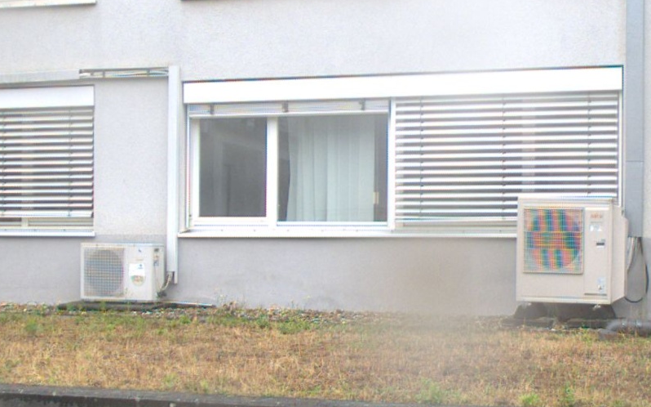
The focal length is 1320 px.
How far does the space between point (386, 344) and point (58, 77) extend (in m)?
5.34

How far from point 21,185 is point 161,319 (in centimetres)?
267

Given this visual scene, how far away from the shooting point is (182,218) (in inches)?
509

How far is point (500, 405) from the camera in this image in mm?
6536

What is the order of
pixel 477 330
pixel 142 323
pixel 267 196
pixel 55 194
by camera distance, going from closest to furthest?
pixel 477 330
pixel 142 323
pixel 267 196
pixel 55 194

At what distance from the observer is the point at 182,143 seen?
12929 millimetres

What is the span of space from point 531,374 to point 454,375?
0.44m

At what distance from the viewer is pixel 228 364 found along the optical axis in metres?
8.47

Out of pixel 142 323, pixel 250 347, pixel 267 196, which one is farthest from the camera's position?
pixel 267 196

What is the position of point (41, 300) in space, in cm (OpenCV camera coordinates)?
(-285, 93, 1344)

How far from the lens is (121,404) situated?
6.90 metres

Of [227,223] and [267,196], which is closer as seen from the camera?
[227,223]

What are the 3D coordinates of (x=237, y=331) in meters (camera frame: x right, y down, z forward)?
(-0.71, 0.99, 10.78)

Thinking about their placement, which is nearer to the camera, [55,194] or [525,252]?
[525,252]

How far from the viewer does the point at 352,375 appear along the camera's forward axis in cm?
757

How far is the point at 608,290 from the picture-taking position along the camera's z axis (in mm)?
10965

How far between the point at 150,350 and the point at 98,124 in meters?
4.14

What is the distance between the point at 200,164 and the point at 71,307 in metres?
1.80

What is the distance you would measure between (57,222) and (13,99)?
126 cm

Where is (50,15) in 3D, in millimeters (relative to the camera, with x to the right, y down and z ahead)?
(-2744, -1796, 13473)

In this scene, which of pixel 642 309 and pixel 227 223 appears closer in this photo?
pixel 642 309

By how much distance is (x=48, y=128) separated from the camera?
13.5 meters

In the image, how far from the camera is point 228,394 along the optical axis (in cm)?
705
